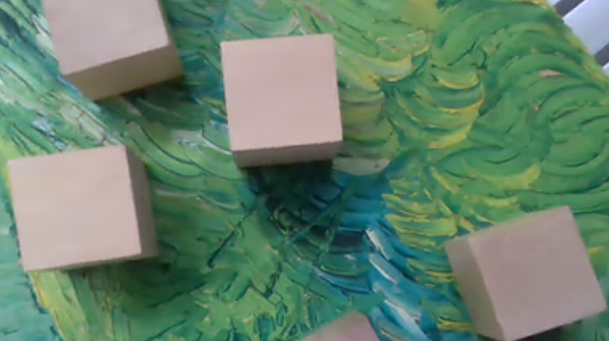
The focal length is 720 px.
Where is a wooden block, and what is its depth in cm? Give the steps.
Pixel: (78, 190)
Edge pixels: (75, 152), (90, 263)
Size in pixels = √((90 - 75)² + (263 - 152)²) = 112 px
Actual size ≈ 5.8 cm
Distance = focal length × actual size / size in pixels = 720 × 5.8 / 112 = 37.3 cm
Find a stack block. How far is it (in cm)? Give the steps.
Pixel: (281, 88)
Edge pixels: (227, 105), (337, 94)
Size in pixels = √((337 - 227)² + (105 - 94)²) = 111 px
Actual size ≈ 5.8 cm
Distance = focal length × actual size / size in pixels = 720 × 5.8 / 111 = 37.6 cm
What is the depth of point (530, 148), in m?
0.446
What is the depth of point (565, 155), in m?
0.447
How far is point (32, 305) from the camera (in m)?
0.426
